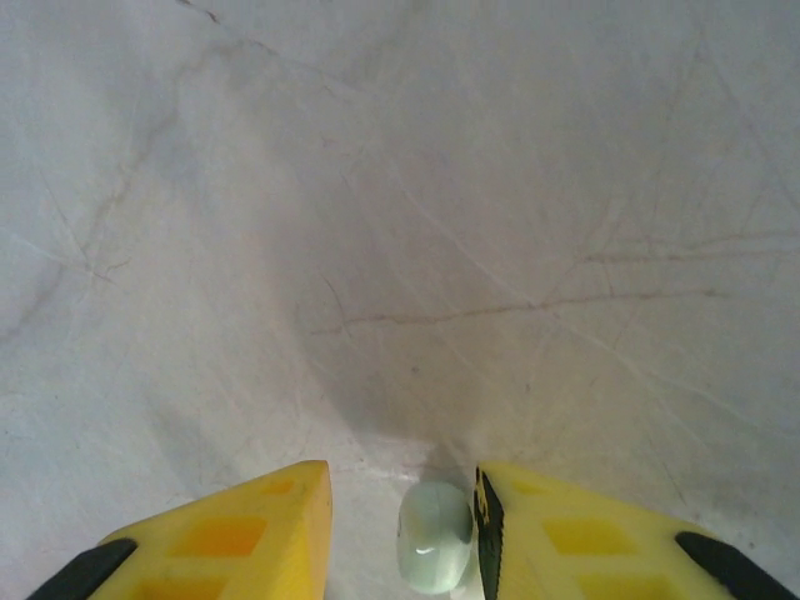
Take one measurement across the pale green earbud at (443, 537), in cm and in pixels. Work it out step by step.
True size ~ 1.4 cm
Edges: (398, 537), (470, 537)
Size in pixels = 470 - 398 = 72 px
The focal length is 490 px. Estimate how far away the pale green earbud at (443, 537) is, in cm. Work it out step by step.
Depth = focal length * true size / size in pixels = 490 * 1.4 / 72 = 9.5 cm
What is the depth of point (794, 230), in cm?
6.8
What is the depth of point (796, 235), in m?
0.07
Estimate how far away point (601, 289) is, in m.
0.08
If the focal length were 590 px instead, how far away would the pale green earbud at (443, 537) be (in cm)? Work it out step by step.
Depth = focal length * true size / size in pixels = 590 * 1.4 / 72 = 11.5 cm
